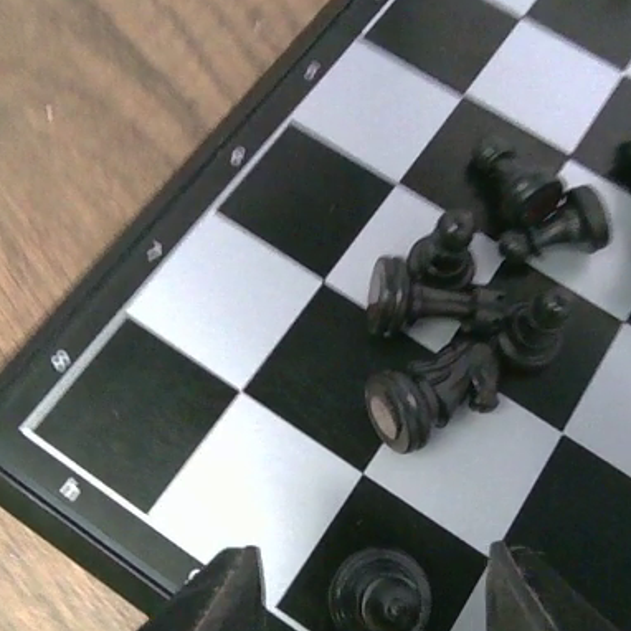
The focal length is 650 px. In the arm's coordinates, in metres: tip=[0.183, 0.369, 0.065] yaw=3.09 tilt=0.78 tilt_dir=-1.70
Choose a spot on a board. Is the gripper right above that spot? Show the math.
Board: at (177, 420)
Where the gripper would land: (360, 587)
Error right in the image ~ -0.039 m
Error up in the image ~ 0.033 m
Image right, in the arm's axes = (cos(yaw), sin(yaw)) = (cos(3.09), sin(3.09)) = (-0.999, 0.052)
Image up, in the arm's axes = (-sin(yaw), cos(yaw)) = (-0.052, -0.999)
Move = error right * image right + error up * image up = -0.039 * (-0.999, 0.052) + 0.033 * (-0.052, -0.999) = (0.037, -0.035) m
New position = tip + move = (0.183, 0.369) + (0.037, -0.035) = (0.220, 0.334) m
Length of the move = sqrt(0.037**2 + (-0.035)**2) = 0.051 m
Lined up (within 0.02 m)? 0.051 >= 0.02, so no
